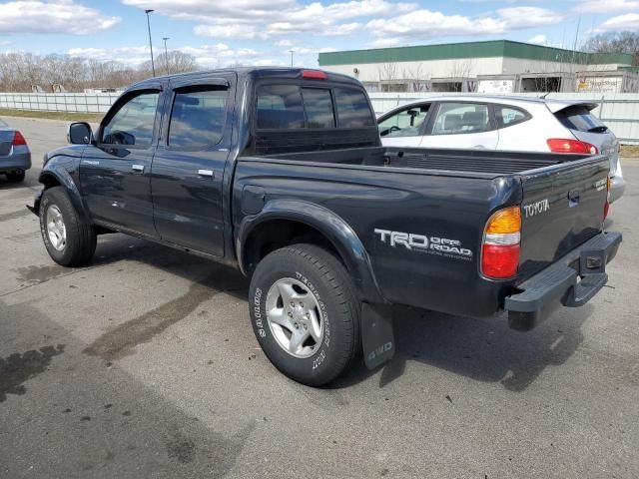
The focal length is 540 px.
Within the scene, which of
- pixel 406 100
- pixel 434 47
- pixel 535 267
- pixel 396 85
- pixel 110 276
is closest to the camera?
pixel 535 267

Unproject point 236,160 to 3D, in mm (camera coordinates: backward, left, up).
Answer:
(-3660, 565, 538)

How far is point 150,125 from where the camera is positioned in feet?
14.6

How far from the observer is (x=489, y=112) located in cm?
690

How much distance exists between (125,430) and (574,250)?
110 inches

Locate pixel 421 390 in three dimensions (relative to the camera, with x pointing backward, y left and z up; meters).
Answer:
(-3.31, -0.63, -0.93)

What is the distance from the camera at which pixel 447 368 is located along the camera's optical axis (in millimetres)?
3584

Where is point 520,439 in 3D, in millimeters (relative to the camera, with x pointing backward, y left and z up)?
(-2818, -1049, -1044)

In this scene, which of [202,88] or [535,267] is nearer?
[535,267]

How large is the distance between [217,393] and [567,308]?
2969 mm

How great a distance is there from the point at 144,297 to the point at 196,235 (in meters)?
1.17

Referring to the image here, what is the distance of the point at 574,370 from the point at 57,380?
10.9ft

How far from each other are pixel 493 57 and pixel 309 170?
60.6 m

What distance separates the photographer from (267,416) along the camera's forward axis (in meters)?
3.03

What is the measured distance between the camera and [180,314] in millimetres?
4461

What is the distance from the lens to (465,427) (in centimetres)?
293

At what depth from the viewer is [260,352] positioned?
12.5 feet

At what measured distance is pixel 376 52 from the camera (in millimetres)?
66312

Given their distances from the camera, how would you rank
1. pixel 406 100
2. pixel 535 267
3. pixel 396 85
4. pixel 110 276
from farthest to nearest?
pixel 396 85 → pixel 406 100 → pixel 110 276 → pixel 535 267

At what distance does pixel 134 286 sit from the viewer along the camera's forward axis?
16.8ft

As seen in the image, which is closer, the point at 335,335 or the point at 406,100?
the point at 335,335

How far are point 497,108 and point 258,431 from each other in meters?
5.43

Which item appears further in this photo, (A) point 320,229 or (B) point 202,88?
(B) point 202,88
